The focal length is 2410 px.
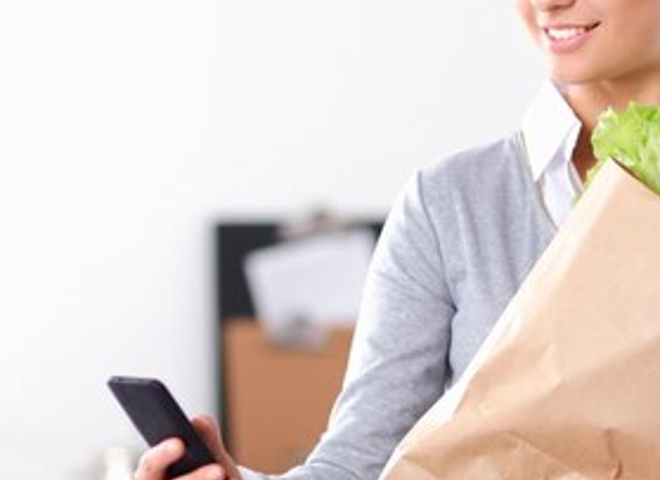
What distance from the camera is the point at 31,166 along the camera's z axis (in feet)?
15.4

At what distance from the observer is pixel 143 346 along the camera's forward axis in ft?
15.4

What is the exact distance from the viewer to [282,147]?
476 centimetres

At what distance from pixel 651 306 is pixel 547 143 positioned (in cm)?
33

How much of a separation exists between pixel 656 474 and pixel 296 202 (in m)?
3.16

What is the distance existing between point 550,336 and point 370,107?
3168 mm

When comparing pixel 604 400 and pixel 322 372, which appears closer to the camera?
pixel 604 400

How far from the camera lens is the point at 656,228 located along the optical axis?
1.59 m

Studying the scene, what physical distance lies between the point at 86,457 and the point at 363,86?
36.0 inches

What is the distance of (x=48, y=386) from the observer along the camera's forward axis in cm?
470

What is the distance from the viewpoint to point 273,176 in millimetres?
4754

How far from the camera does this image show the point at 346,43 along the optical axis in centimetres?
478

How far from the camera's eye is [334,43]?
477 centimetres

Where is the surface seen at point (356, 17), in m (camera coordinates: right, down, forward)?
(0.05, -0.44, 4.78)

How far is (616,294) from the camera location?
5.26 ft

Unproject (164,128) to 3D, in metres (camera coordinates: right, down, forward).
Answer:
(-0.32, -0.22, 4.72)

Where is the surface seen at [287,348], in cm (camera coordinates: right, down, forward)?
(-8, 21, 467)

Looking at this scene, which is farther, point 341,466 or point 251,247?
point 251,247

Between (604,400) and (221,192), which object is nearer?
(604,400)

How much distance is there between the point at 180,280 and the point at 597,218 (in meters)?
3.14

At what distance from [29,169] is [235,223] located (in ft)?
1.36
